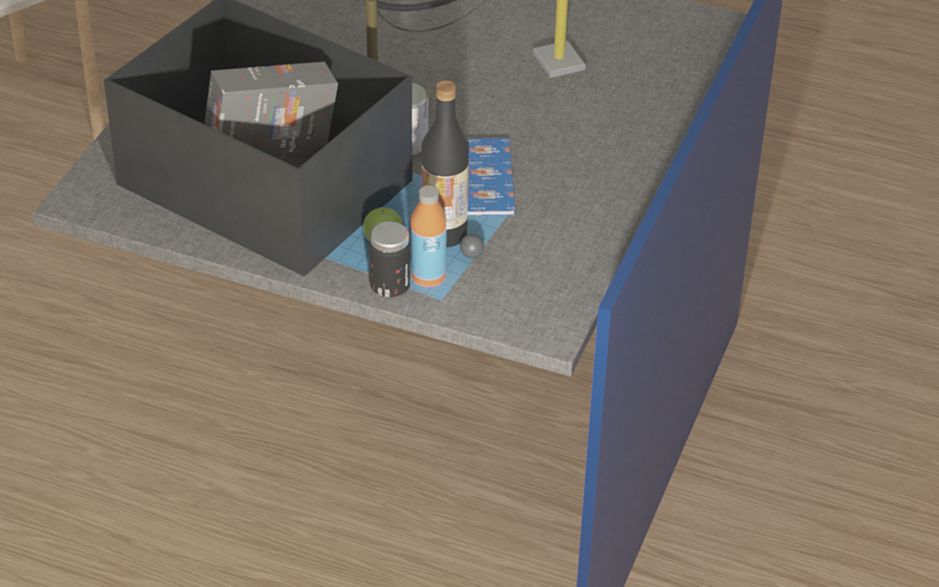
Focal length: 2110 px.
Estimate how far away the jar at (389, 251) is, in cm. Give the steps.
True size ≈ 12.2 cm
Opposite edges: (389, 221), (389, 296)
Size in pixels = 296 - 221 = 75 px
Depth = focal length * true size / size in pixels = 2110 * 12.2 / 75 = 343.2 cm
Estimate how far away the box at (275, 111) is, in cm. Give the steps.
True size ≈ 20.8 cm
Opposite edges: (206, 118), (333, 107)
Size in pixels = sqrt((333 - 206)^2 + (118 - 107)^2) = 127 px
Depth = focal length * true size / size in pixels = 2110 * 20.8 / 127 = 345.6 cm
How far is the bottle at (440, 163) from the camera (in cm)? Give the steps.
True size ≈ 7.4 cm
Opposite edges: (422, 163), (468, 163)
Size in pixels = 468 - 422 = 46 px
Depth = focal length * true size / size in pixels = 2110 * 7.4 / 46 = 339.4 cm
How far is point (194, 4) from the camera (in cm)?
533.1
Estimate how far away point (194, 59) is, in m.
3.602
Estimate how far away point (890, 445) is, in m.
4.240
